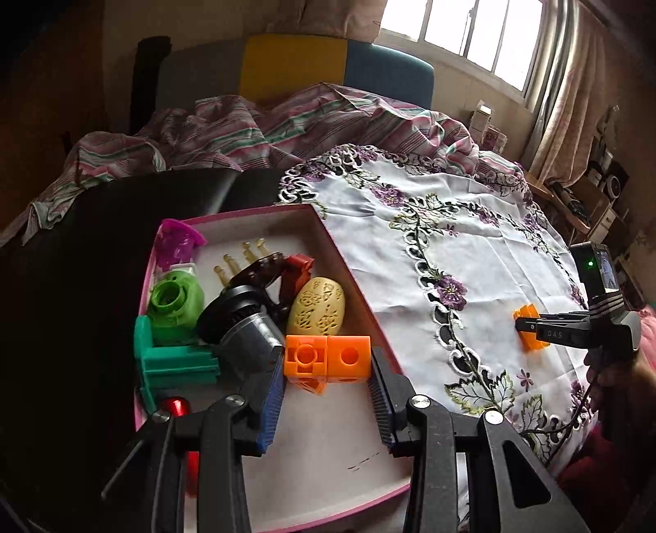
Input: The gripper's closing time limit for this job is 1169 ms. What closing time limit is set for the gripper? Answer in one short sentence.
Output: The gripper's closing time limit is 1169 ms.
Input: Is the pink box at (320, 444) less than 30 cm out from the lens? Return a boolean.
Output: True
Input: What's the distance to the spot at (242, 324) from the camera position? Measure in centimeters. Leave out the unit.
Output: 15.9
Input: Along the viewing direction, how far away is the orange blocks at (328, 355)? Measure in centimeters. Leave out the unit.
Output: 10.7
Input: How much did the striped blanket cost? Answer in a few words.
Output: Can't tell from the photo.
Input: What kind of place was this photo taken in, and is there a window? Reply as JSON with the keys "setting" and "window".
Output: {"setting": "indoor room", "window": true}
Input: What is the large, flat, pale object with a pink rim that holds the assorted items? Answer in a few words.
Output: A tray
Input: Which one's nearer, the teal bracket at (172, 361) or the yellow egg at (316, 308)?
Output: teal bracket
